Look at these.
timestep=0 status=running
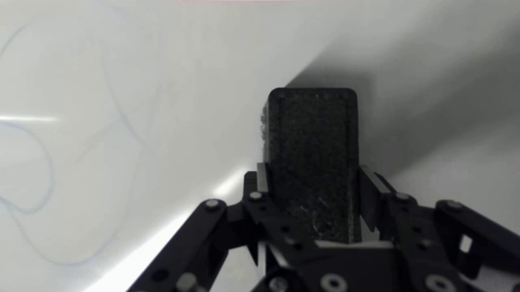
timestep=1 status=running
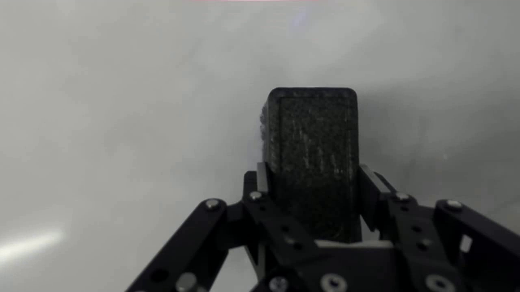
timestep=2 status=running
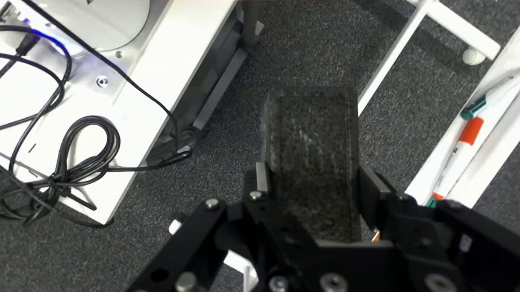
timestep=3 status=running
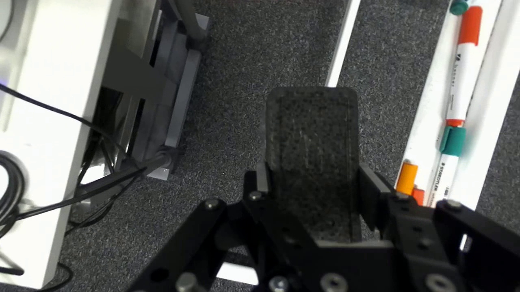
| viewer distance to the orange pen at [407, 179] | 13 inches. |
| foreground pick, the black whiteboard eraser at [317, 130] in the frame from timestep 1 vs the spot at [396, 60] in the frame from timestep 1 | The black whiteboard eraser at [317, 130] in the frame from timestep 1. |
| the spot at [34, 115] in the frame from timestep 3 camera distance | 13 inches. |
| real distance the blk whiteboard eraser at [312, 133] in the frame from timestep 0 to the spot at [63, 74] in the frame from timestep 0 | 7 inches. |
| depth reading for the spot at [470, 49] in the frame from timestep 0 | 7 inches. |
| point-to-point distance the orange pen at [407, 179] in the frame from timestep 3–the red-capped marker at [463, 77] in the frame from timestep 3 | 5 inches. |
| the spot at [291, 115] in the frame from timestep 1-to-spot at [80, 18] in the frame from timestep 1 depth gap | 2 inches. |
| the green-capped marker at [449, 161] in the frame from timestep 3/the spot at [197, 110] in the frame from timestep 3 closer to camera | The green-capped marker at [449, 161] in the frame from timestep 3. |
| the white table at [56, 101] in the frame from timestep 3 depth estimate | 13 inches. |
